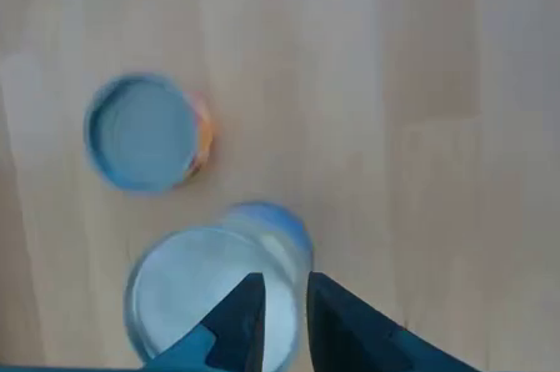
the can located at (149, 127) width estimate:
7 cm
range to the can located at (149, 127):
21 cm
